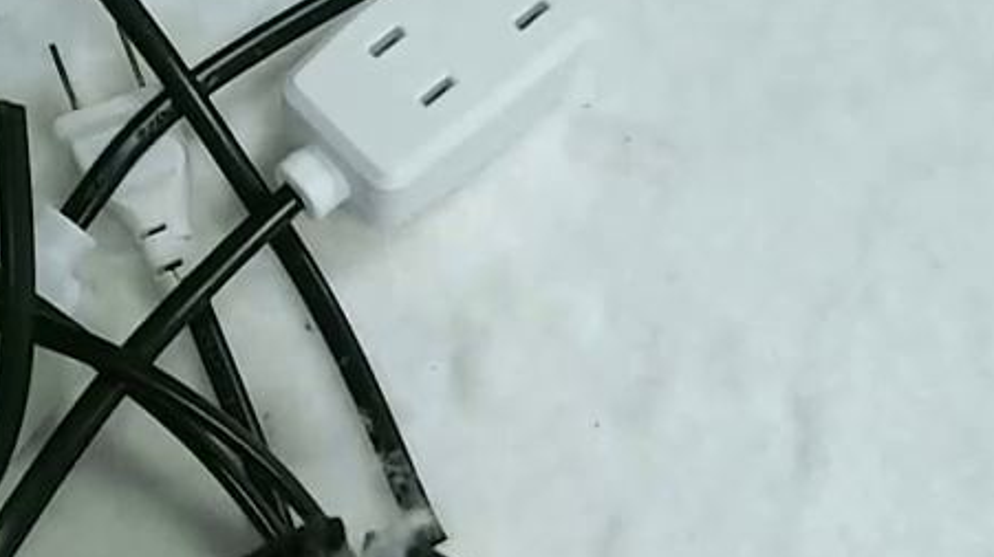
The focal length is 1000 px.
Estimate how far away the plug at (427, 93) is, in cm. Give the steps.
True span ≈ 3.2 cm
Edge pixels: (358, 13), (486, 161)
Apparent span = √((486 − 358)² + (161 − 13)²) = 196 px
Depth = focal length × true span / apparent span = 1000 × 3.2 / 196 = 16.3 cm
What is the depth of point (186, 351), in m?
0.18
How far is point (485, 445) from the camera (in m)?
0.18
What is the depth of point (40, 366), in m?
0.18
